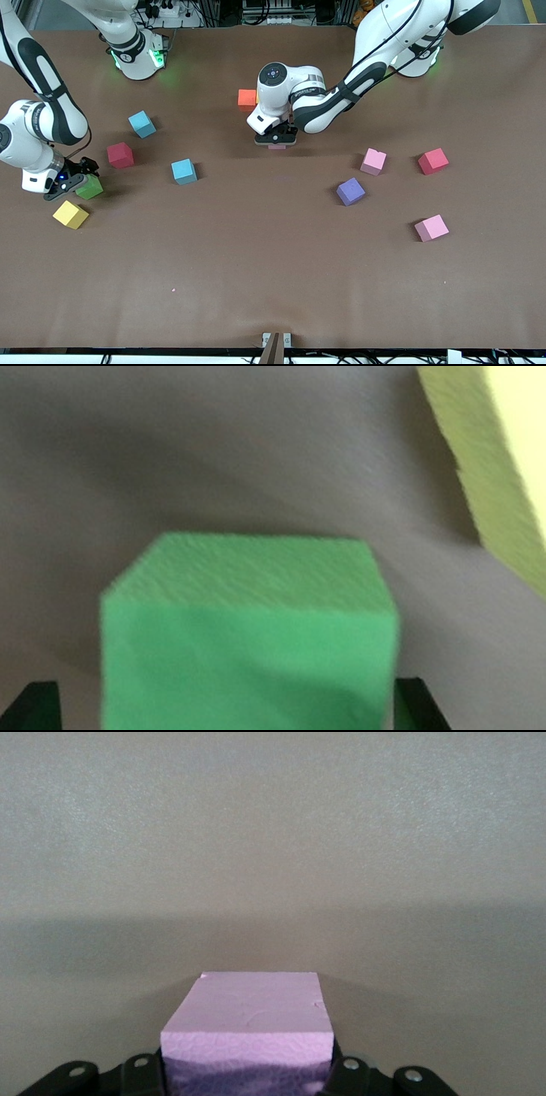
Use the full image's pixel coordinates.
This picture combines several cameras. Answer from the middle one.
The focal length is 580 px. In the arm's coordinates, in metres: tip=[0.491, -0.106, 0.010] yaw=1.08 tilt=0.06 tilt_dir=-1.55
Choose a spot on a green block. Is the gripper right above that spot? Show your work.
Green block: pixel (249, 700)
Going straight down, the gripper lands at: (228, 688)
Error right in the image ~ 0.010 m
Error up in the image ~ 0.024 m, after correcting for the viewing angle (in raw pixels, the point is below the landing spot)
Image right, in the arm's axes = (cos(yaw), sin(yaw)) = (cos(1.08), sin(1.08)) = (0.471, 0.882)
Image up, in the arm's axes = (-sin(yaw), cos(yaw)) = (-0.882, 0.471)
Move = error right * image right + error up * image up = 0.010 * (0.471, 0.882) + 0.024 * (-0.882, 0.471) = (-0.016, 0.020) m
New position = tip + move = (0.491, -0.106) + (-0.016, 0.020) = (0.475, -0.086) m
Length of the move = sqrt((-0.016)**2 + 0.020**2) = 0.026 m
Lined up (within 0.02 m)? 0.026 >= 0.02, so no
